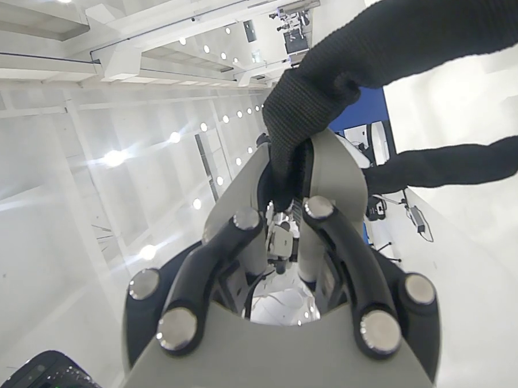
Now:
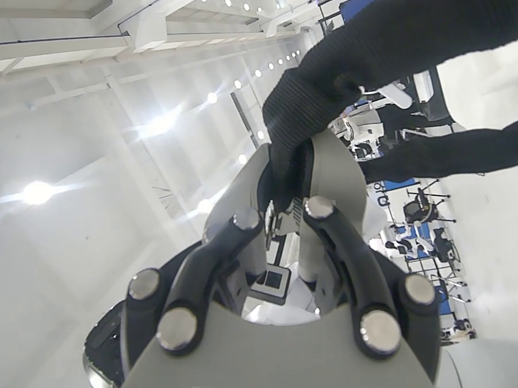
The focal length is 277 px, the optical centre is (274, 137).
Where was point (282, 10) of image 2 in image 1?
[257, 64]
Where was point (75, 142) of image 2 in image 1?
[16, 164]
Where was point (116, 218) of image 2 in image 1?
[45, 255]
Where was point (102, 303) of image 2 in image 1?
[10, 356]
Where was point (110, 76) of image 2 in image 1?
[70, 100]
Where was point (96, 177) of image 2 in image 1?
[31, 206]
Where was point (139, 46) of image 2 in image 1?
[108, 76]
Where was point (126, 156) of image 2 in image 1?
[71, 187]
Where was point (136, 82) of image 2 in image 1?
[98, 111]
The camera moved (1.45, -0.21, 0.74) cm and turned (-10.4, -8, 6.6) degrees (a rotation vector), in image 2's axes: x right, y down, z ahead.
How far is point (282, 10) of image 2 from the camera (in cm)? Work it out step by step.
Same point in image 1: (257, 64)
Lens distortion: small
Without the rotation = (257, 64) rotated by (10.4, 8, -6.6) degrees = (284, 7)
Disparity in y = 7 − 10 = -3 px, too small to triangulate
Depth by eye ≈ 865.8 cm
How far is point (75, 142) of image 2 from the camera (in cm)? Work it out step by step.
Same point in image 1: (16, 164)
Lens distortion: too large to triangulate
Depth by eye ≈ 435.4 cm
